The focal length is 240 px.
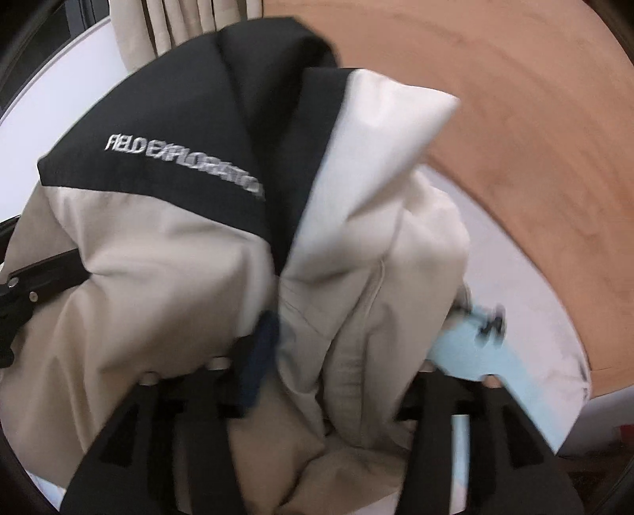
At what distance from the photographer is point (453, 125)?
23.2cm

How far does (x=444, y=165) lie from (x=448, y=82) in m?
0.115

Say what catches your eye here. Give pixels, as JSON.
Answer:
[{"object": "jacket", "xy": [159, 258]}]

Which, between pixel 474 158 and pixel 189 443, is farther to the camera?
pixel 474 158

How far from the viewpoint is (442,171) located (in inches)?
11.27

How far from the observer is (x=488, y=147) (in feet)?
0.682

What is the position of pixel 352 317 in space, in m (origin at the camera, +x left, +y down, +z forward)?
(-0.010, 0.019, 0.079)

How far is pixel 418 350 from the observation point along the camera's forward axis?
0.070 m

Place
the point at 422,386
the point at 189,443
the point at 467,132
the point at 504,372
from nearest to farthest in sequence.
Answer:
1. the point at 189,443
2. the point at 422,386
3. the point at 504,372
4. the point at 467,132

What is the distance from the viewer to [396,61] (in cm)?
23.3

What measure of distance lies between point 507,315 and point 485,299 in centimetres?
3.5

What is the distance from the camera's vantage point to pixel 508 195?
0.715 feet

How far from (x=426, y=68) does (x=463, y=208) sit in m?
0.181

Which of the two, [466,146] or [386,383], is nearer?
[386,383]

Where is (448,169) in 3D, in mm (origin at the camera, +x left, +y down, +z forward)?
(-165, -118, 278)

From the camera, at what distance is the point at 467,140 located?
0.227 meters

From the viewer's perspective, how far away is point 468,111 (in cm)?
20.1

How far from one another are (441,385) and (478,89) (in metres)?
0.274
